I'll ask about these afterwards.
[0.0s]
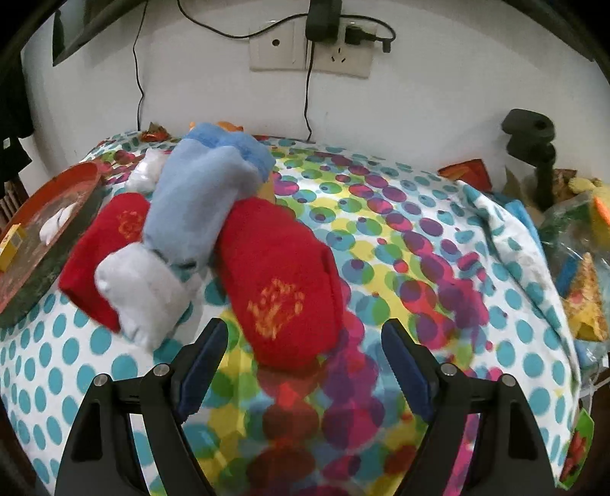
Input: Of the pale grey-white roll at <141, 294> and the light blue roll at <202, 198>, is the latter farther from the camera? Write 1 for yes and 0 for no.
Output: 1
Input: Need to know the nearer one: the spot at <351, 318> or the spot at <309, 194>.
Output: The spot at <351, 318>.
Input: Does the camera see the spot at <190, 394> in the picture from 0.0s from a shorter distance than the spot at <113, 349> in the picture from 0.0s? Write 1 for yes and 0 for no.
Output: 1
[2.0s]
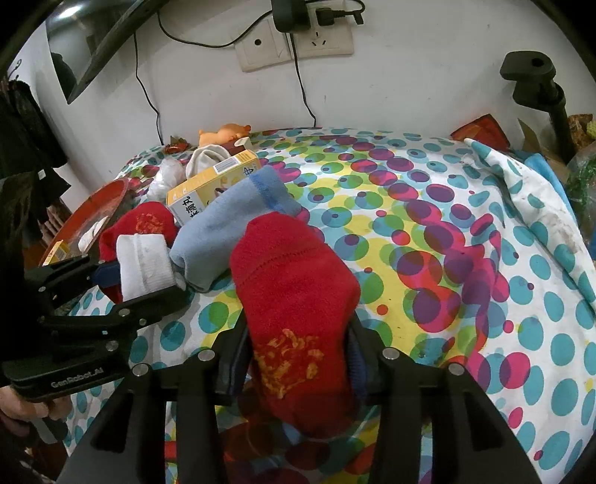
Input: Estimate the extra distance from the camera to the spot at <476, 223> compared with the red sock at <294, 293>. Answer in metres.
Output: About 0.05m.
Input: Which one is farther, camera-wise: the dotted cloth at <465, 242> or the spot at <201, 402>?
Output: The dotted cloth at <465, 242>.
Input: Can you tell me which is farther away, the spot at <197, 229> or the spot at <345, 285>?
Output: The spot at <197, 229>.
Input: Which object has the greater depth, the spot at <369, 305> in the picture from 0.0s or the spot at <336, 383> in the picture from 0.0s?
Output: The spot at <369, 305> in the picture from 0.0s.
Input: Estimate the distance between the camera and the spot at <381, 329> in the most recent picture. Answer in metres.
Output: About 0.12m.
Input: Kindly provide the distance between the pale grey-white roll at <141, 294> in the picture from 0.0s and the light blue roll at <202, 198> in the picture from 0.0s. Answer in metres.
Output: About 0.06m.
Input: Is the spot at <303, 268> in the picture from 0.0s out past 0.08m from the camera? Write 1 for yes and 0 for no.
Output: 1
